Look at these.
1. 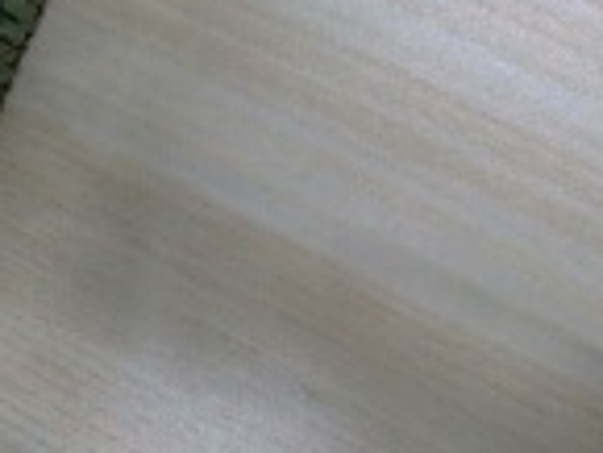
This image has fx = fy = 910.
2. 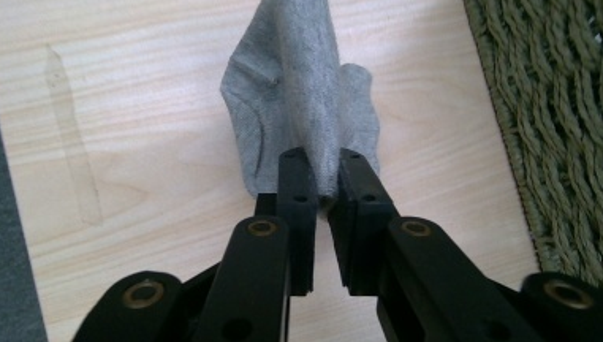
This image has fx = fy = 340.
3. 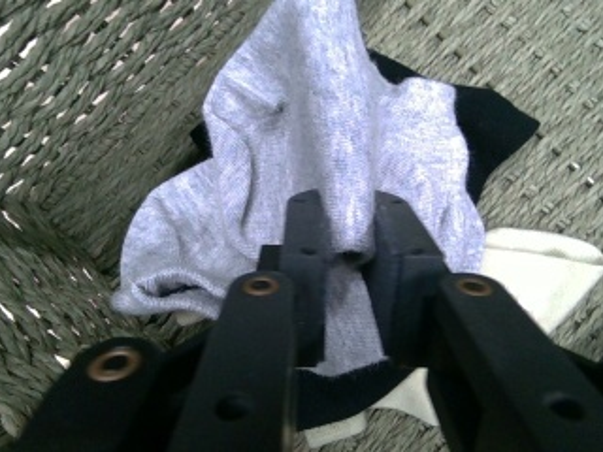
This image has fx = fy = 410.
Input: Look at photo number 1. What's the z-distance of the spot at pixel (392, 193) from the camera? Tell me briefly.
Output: The estimated depth of the spot at pixel (392, 193) from the camera is 0.127 metres.
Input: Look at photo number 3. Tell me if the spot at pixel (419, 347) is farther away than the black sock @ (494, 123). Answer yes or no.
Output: No
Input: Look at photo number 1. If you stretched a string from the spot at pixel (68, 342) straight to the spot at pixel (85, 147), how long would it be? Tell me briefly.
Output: distance from the spot at pixel (68, 342) to the spot at pixel (85, 147) is roughly 0.030 metres
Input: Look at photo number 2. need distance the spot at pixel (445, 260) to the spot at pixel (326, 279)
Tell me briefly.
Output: Between the spot at pixel (445, 260) and the spot at pixel (326, 279), the distance is 0.109 metres.
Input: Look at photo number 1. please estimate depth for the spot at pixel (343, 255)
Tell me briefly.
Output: In camera coordinates, the spot at pixel (343, 255) has a depth of 0.128 metres.
